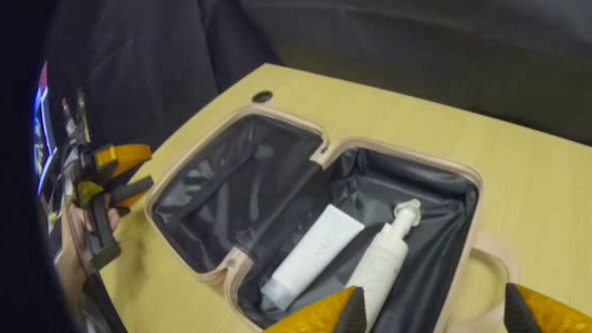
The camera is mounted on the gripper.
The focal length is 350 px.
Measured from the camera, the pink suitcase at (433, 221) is 40 centimeters away.
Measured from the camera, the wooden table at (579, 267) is 32 centimeters away.
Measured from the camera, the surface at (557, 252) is 34 centimeters away.
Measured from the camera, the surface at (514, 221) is 40 centimeters away.
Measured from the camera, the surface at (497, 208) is 43 centimeters away.
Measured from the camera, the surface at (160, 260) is 47 centimeters away.
